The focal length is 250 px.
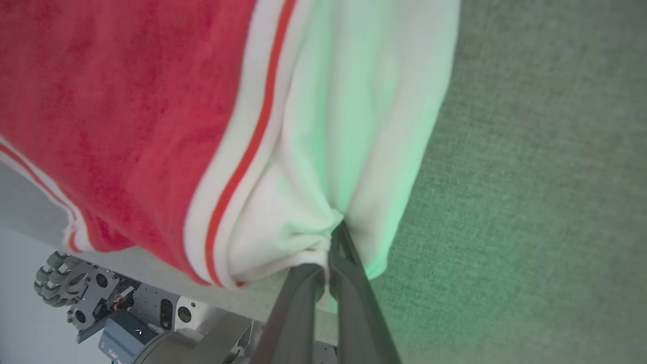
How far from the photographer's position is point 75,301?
1.203 feet

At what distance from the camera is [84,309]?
1.202 feet

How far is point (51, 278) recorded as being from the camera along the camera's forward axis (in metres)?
0.337

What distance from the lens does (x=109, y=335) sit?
0.368m

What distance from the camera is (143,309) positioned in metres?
0.372

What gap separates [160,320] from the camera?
14.39 inches
